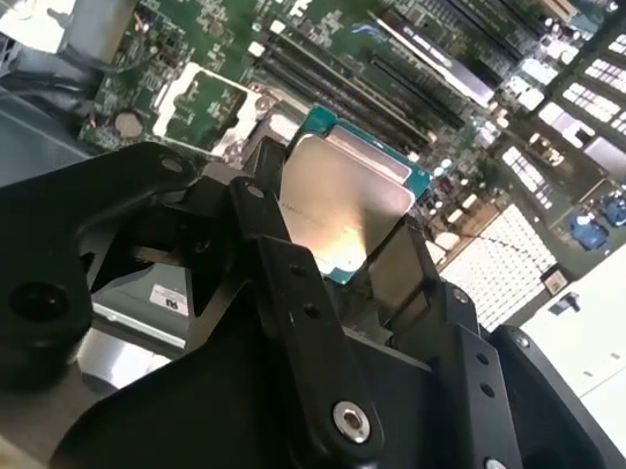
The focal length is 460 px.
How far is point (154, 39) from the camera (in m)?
0.325
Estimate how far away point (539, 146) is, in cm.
32.8
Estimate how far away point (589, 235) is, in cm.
27.5
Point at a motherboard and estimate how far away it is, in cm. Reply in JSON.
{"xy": [397, 34], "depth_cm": 26.0}
